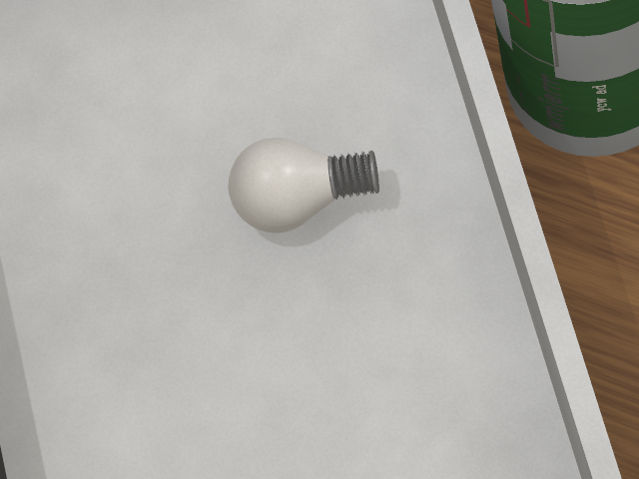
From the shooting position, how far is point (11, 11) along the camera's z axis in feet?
2.289

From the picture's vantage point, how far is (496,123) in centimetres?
57.8

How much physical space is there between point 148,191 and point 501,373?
0.130m

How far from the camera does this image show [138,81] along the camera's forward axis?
2.234 feet

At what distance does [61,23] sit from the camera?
693mm

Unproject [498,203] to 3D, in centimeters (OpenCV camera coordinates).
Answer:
(5.4, -1.1, 62.2)

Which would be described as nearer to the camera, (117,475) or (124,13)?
(117,475)

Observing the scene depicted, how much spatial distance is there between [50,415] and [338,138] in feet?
0.415

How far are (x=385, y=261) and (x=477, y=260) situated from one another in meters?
0.029

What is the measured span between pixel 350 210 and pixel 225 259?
43mm

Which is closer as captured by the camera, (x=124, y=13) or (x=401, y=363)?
(x=401, y=363)

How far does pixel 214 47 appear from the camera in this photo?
26.81 inches

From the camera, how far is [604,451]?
0.540m

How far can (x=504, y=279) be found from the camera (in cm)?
63.7

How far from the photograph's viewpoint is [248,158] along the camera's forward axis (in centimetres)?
63.5

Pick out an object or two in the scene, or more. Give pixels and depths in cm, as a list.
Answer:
- bulb (294, 183): 63.0 cm

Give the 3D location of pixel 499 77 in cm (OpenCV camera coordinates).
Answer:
(5.8, -5.2, 66.5)
